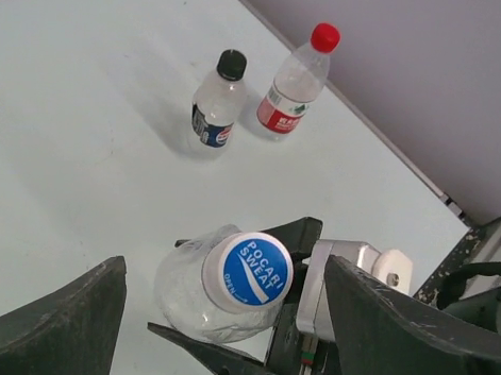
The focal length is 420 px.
**Estimate depth: the red-capped bottle seen at [289, 95]. (Unit: centimetres) Leave out the unit.**
53.2

**How wide is the black-capped bottle seen at [211, 116], for grasping purposes? (Unit: centimetres) Leave out the unit.**
5.7

**Which one is closer up, the black-capped bottle seen at [211, 116] or the Pocari Sweat cap seen at [248, 270]?**
Pocari Sweat cap

